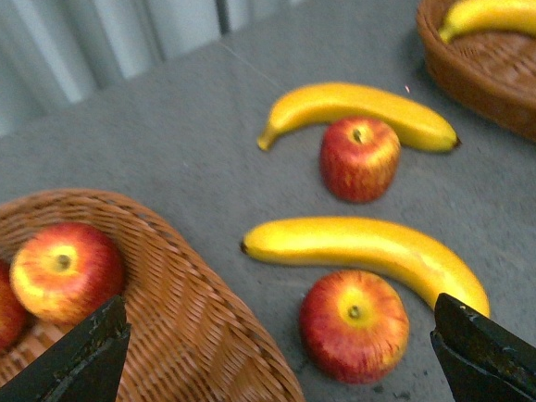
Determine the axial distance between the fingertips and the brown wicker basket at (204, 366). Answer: 94 millimeters
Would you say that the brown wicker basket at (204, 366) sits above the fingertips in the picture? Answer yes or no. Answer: no
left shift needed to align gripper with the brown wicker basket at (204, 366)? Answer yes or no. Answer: yes
